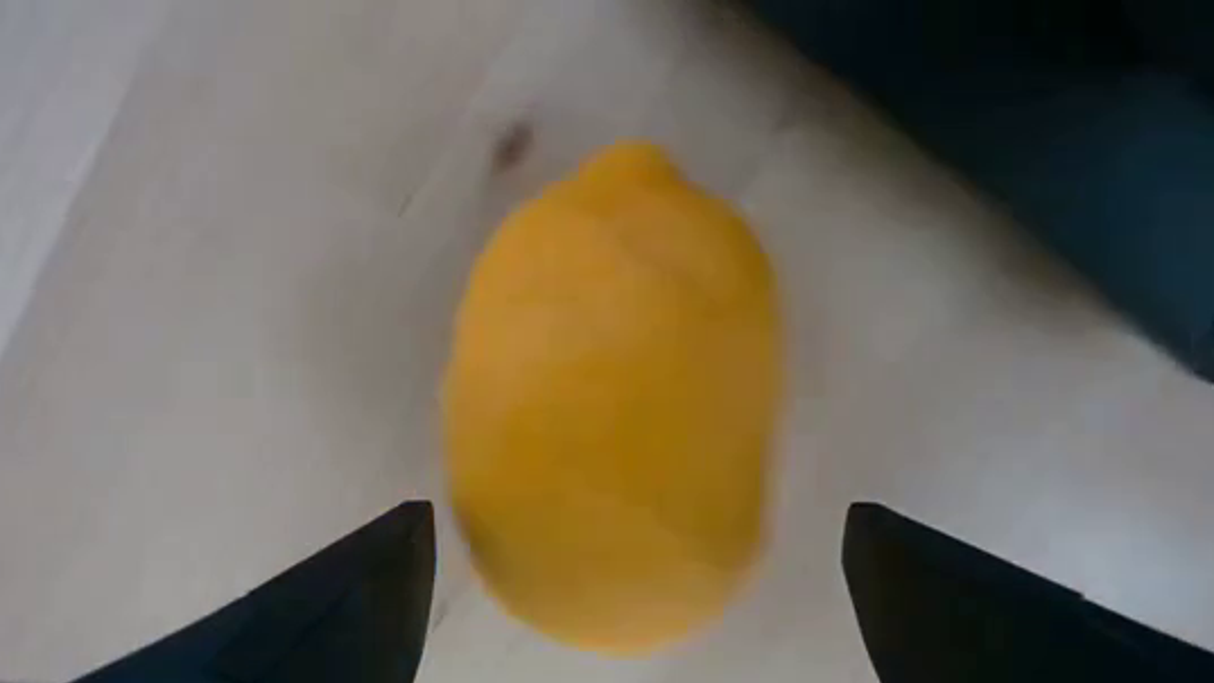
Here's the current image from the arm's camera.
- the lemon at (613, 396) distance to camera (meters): 0.096
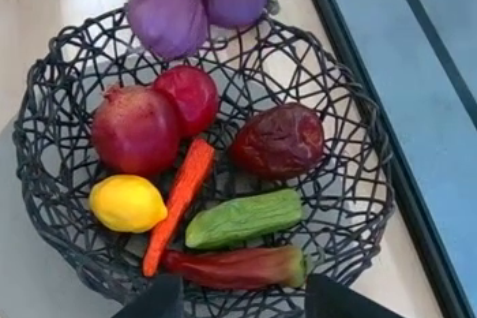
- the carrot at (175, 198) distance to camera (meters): 0.409
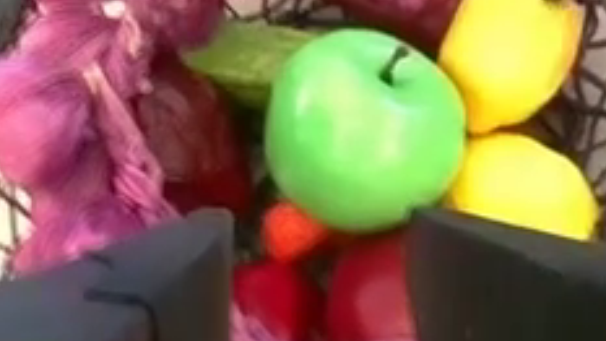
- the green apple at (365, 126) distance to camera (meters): 0.313
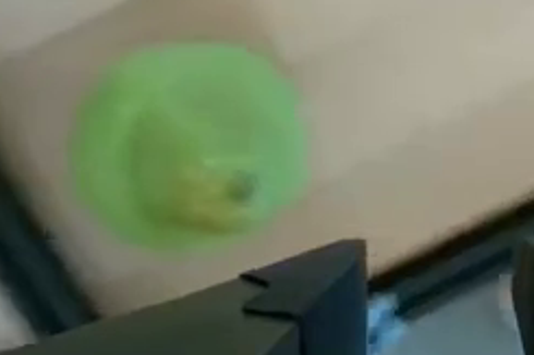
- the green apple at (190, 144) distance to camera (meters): 0.278
